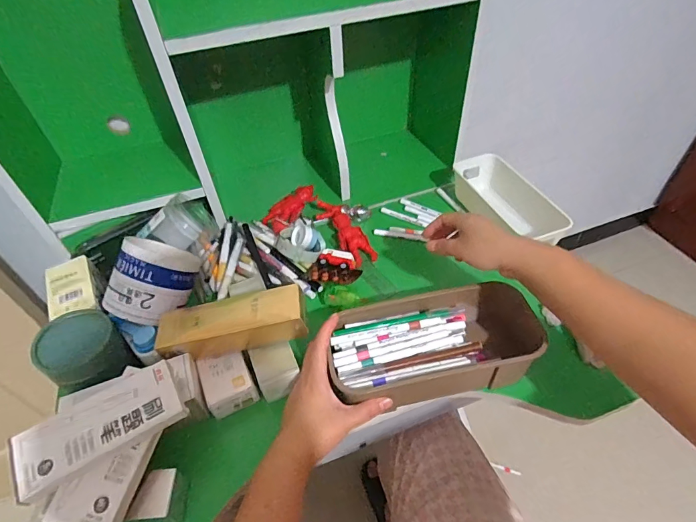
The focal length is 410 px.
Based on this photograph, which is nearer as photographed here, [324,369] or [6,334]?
[324,369]

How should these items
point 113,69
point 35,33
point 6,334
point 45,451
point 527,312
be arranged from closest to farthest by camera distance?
1. point 45,451
2. point 527,312
3. point 35,33
4. point 113,69
5. point 6,334

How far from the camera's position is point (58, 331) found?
460mm

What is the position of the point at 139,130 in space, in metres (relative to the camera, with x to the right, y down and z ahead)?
(-0.361, -0.226, 0.710)

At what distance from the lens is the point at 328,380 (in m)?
0.442

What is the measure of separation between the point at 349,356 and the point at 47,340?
0.336 m

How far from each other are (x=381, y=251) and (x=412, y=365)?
0.251 metres

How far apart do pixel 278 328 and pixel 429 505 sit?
31.7 cm

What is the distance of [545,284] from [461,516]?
0.332 metres

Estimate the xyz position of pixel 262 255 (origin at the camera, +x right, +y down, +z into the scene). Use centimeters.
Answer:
(-13.1, -0.9, 62.3)

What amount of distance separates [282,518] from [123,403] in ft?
0.622

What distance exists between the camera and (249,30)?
526mm

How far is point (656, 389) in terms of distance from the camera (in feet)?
1.121

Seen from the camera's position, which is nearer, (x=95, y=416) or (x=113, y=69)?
(x=95, y=416)

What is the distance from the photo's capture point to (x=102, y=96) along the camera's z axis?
0.663 metres

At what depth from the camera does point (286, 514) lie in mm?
370

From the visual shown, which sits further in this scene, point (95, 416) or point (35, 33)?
point (35, 33)

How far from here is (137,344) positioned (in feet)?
1.598

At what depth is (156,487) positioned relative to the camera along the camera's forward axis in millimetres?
402

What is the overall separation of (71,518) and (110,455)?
0.179 feet

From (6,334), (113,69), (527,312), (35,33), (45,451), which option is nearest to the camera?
(45,451)

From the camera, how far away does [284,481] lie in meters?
0.384

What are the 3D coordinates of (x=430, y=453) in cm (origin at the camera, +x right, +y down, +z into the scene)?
(12.2, 28.4, 60.5)
